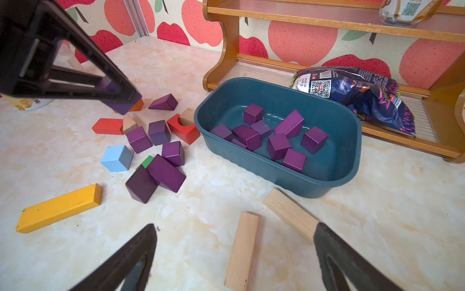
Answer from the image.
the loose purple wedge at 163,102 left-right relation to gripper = left
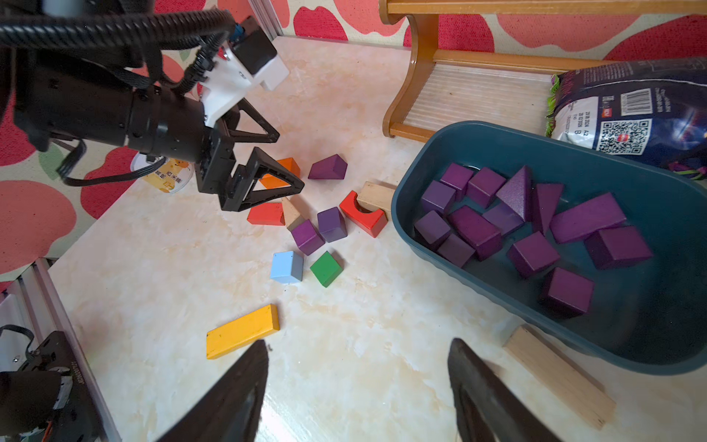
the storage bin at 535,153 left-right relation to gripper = right
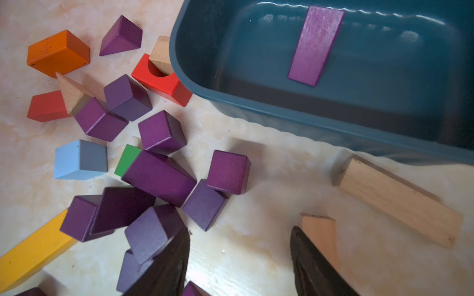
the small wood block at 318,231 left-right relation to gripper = right
